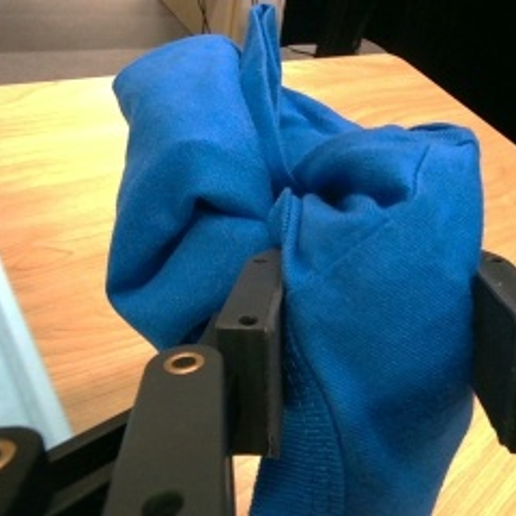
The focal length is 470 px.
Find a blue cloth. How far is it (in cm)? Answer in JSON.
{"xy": [351, 267], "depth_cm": 8.1}
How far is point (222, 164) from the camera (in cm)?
9.5
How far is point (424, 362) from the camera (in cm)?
8.3
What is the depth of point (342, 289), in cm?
8.1
